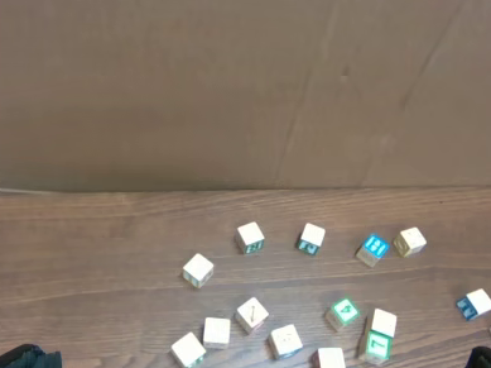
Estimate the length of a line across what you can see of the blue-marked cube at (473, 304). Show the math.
Actual span: about 4.3 cm
Edge pixels: (461, 311), (489, 297)
Span in pixels = sqrt((489 - 461)^2 + (311 - 297)^2) = 31 px
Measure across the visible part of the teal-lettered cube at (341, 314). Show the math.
Actual span: about 4.1 cm
Edge pixels: (331, 325), (352, 304)
Span in pixels = sqrt((352 - 331)^2 + (325 - 304)^2) = 30 px
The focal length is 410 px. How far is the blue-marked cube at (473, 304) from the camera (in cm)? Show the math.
Distance = focal length * actual span / span in pixels = 410 * 4.3 / 31 = 56.9 cm
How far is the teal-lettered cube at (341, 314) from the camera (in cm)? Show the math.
Distance = focal length * actual span / span in pixels = 410 * 4.1 / 30 = 56.0 cm
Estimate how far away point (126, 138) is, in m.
0.573
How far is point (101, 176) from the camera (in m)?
0.640
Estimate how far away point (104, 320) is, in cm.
52.9
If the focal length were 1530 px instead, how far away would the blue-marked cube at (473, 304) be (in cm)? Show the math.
Distance = focal length * actual span / span in pixels = 1530 * 4.3 / 31 = 212.2 cm
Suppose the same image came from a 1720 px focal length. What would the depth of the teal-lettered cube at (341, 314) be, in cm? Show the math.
Distance = focal length * actual span / span in pixels = 1720 * 4.1 / 30 = 235.1 cm
